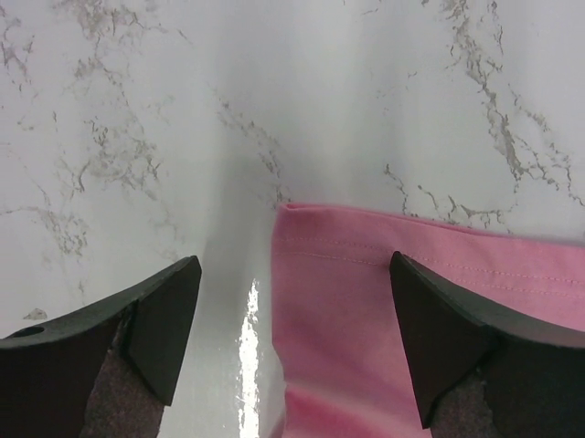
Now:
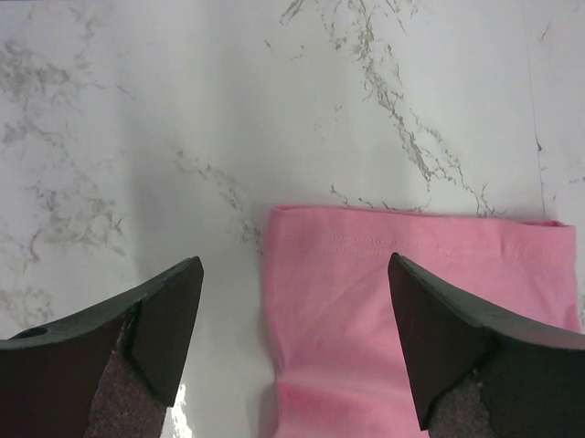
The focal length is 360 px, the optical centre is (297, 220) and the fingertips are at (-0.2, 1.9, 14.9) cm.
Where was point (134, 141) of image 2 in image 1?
[184, 88]
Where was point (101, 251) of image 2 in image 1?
[136, 192]
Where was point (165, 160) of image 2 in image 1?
[210, 111]
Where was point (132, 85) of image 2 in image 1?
[191, 30]
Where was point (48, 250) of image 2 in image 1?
[93, 183]
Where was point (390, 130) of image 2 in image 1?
[476, 108]
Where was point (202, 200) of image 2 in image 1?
[239, 158]
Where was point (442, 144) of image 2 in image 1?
[548, 135]
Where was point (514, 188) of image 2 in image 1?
out of view
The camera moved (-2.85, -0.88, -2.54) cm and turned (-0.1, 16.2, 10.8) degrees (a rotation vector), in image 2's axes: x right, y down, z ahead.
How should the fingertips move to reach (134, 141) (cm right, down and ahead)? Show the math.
Same point in image 1: (184, 88)
Lens distortion: small
Without the rotation = (184, 88) rotated by (0.1, -16.2, -10.8) degrees = (30, 104)
Disparity in x = 30 - 134 = -104 px
Pixels from centre = 30 - 297 = -267 px
Depth = (focal length · move right - pixels from centre · move ahead) / disparity = (360 · (-2.85) - (-267) · (-2.54)) / (-104) = (-1026 - 678.18) / (-104) = -1704.18 / (-104) = 16.4 cm
Right of the camera = (x - centre x) · depth / focal length = (134 - 297) · 16.4 / 360 = -7.4 cm
Down from the camera = (y - centre y) · depth / focal length = (141 - 220) · 16.4 / 360 = -3.6 cm
From the fingertips = (right, down, depth) - fingertips = (-7.4, -3.6, 16.4) - (-0.2, 1.9, 14.9) = (-7.2, -5.5, 1.5) cm
Between the fingers? no
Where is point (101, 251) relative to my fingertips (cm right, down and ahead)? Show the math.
Same point in image 1: (136, 192)
Lens distortion: small
Without the rotation = (136, 192) rotated by (0.1, -16.2, -10.8) degrees = (-11, 233)
Disparity in x = -11 - 101 = -112 px
Pixels from centre = -11 - 297 = -308 px
Depth = (focal length · move right - pixels from centre · move ahead) / disparity = (360 · (-2.85) - (-308) · (-2.54)) / (-112) = (-1026 - 782.32) / (-112) = -1808.32 / (-112) = 16.1 cm
Right of the camera = (x - centre x) · depth / focal length = (101 - 297) · 16.1 / 360 = -8.8 cm
Down from the camera = (y - centre y) · depth / focal length = (251 - 220) · 16.1 / 360 = 1.4 cm
From the fingertips = (right, down, depth) - fingertips = (-8.8, 1.4, 16.1) - (-0.2, 1.9, 14.9) = (-8.6, -0.5, 1.2) cm
Between the fingers? no
